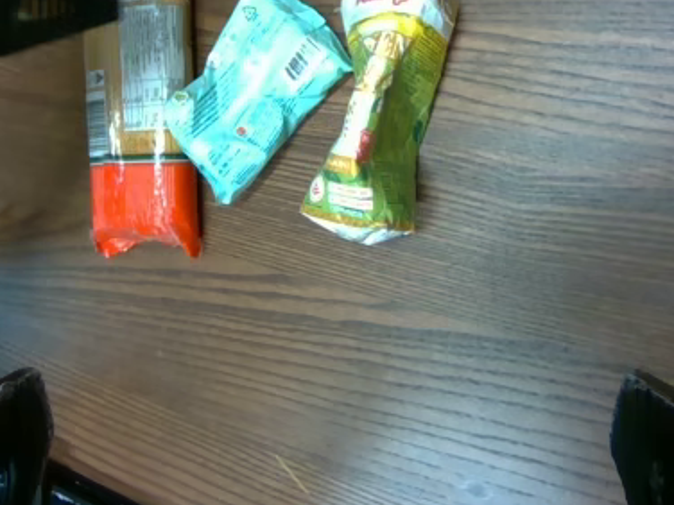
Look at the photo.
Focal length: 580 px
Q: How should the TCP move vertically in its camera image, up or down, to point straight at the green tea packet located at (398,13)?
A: up
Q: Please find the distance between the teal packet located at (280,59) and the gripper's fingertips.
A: ~26.9 cm
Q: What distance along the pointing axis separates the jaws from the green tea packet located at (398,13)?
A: ~22.1 cm
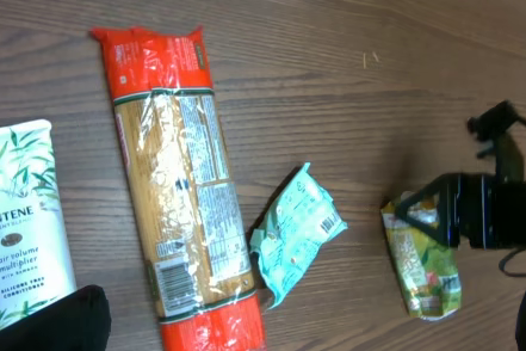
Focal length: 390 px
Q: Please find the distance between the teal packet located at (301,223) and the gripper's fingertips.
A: ~28.0 cm
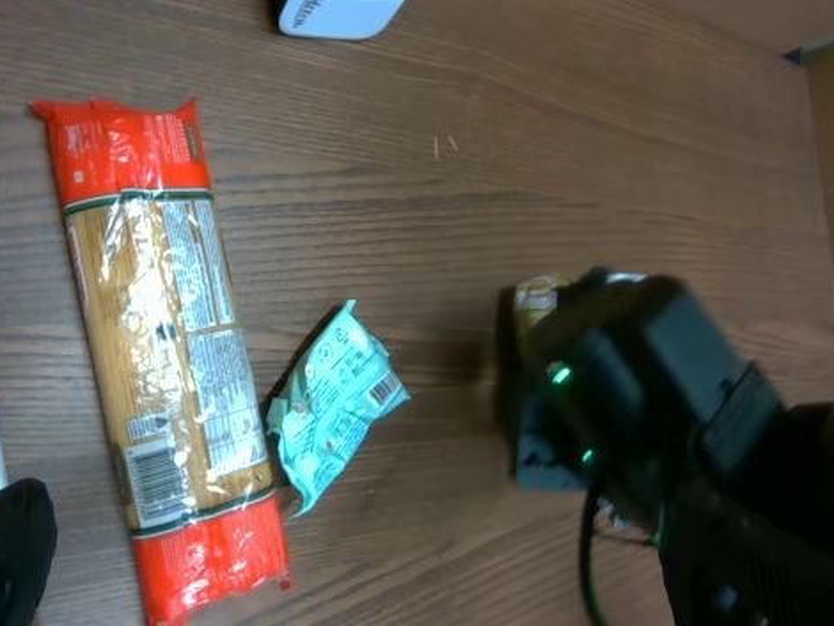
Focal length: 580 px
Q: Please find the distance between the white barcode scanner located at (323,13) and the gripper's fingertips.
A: ~38.6 cm
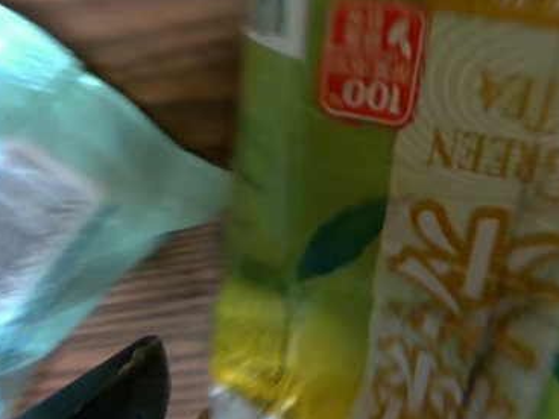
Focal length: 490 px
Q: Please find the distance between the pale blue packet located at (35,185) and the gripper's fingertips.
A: ~6.3 cm
